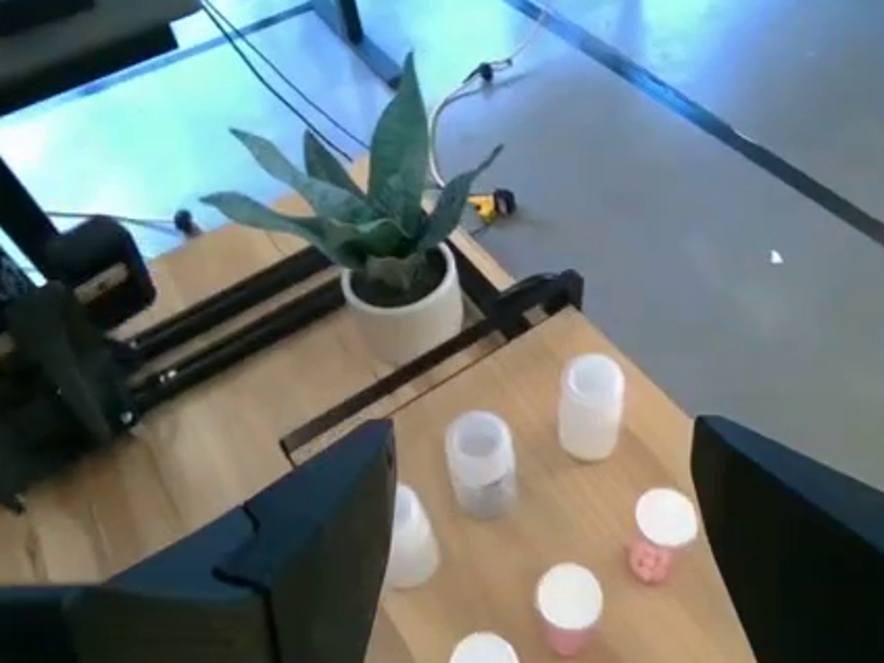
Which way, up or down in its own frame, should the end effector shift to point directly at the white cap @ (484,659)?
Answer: Move the gripper down.
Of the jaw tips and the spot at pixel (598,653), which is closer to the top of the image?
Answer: The jaw tips are nearer the top of the image than the spot at pixel (598,653).
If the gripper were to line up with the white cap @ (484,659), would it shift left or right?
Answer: It's left for the white cap @ (484,659).
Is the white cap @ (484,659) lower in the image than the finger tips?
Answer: Yes.
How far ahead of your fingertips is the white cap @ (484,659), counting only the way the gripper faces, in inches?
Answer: 4.1 in forward.
